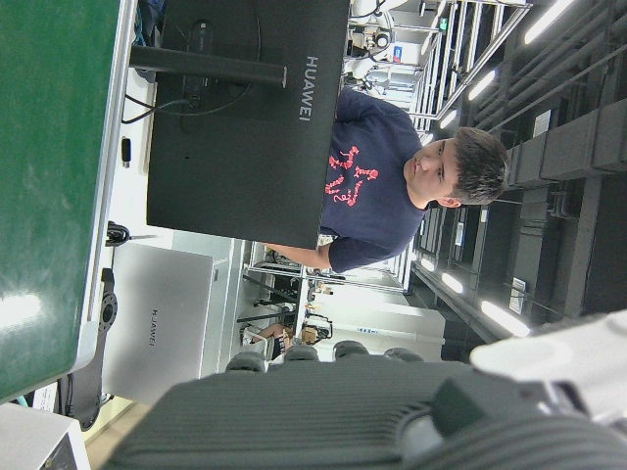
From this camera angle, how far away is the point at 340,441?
0.079m

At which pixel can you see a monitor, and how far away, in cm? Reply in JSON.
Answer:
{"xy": [245, 127], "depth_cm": 75.6}

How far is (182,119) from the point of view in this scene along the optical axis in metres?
0.769

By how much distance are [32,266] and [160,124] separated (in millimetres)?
553

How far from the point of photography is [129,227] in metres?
0.858

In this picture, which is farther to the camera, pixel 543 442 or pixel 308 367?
pixel 308 367

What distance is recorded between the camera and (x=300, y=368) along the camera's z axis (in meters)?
0.105

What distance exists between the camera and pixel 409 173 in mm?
1033

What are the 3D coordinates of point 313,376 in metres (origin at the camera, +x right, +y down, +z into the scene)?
(0.000, 0.030, 0.100)

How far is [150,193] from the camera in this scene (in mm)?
787

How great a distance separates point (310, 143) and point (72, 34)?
49.3cm

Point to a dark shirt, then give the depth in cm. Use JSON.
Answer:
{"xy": [377, 186], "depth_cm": 106.1}

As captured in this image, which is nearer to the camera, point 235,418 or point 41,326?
point 235,418

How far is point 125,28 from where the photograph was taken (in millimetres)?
324

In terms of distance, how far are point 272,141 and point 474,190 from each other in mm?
488

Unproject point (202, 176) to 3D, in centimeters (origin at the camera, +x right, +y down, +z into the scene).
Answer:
(-19.0, -10.4, 76.9)

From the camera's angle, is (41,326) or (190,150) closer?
(41,326)

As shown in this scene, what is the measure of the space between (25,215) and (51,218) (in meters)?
0.020

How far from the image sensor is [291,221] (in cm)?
76.3
